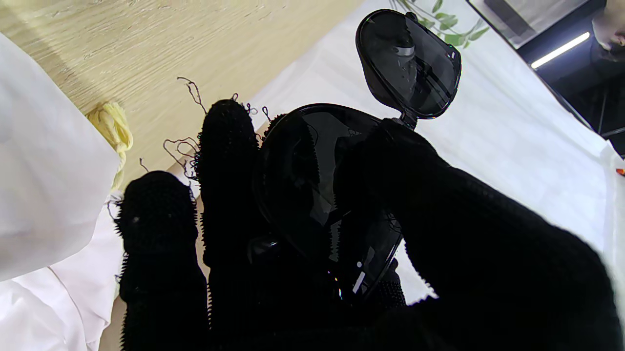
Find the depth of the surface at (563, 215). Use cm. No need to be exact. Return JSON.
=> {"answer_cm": 75}
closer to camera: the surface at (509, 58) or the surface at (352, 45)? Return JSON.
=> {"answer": "surface at (352, 45)"}
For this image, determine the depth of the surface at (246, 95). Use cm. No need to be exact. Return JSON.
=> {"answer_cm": 49}
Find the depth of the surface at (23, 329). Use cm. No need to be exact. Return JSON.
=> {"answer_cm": 23}
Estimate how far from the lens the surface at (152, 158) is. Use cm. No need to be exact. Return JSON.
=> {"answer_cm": 36}
